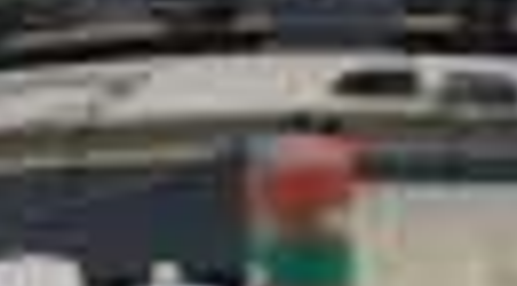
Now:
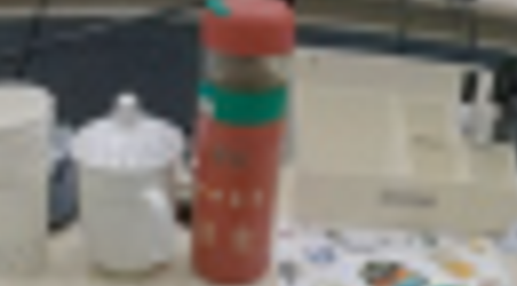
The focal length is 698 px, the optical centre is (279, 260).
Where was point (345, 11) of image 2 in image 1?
[392, 135]
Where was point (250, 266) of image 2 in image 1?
out of view
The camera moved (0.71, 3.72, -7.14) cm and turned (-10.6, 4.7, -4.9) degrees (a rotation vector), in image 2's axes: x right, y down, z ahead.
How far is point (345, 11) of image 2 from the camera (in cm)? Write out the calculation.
Match in image 1: (392, 135)
Lens distortion: too large to triangulate
Depth by eye ≈ 158.4 cm
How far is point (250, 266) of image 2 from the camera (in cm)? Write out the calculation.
Match in image 1: out of view, so can't triangulate
Depth by eye ≈ 55.4 cm
